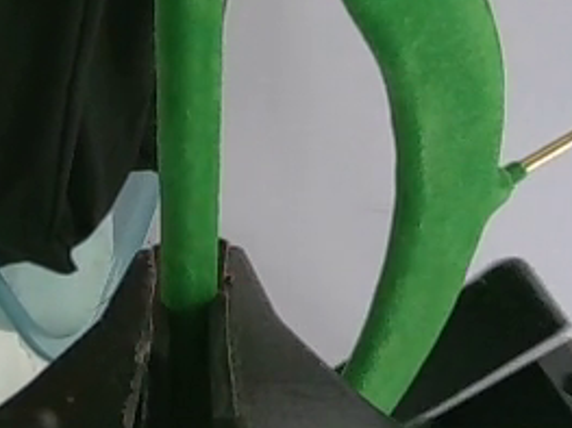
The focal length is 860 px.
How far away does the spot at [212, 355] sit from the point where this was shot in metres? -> 0.100 m.
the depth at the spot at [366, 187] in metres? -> 0.771 m.
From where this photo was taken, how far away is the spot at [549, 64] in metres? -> 0.736 m.
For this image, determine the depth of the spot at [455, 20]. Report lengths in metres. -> 0.116 m.
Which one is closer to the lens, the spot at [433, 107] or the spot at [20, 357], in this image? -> The spot at [433, 107].
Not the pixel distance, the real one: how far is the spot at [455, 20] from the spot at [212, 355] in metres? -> 0.055 m.
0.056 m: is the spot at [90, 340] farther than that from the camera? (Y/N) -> Y.
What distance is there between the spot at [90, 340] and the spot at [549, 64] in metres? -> 0.694 m.
